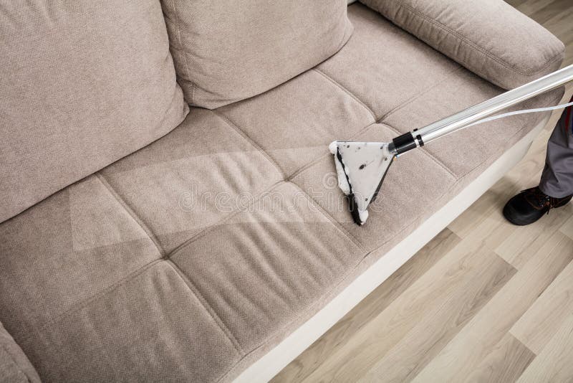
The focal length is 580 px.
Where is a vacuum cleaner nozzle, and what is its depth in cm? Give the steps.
Location: (361, 173)
Opposite edges: (359, 224), (362, 142)
Apparent span = sqrt((362 - 359)^2 + (224 - 142)^2) = 82 px
True span ≈ 25.0 cm
Distance = focal length * true span / apparent span = 580 * 25.0 / 82 = 176.8 cm
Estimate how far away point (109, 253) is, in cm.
165.8
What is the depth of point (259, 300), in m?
1.598
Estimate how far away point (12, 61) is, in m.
1.525
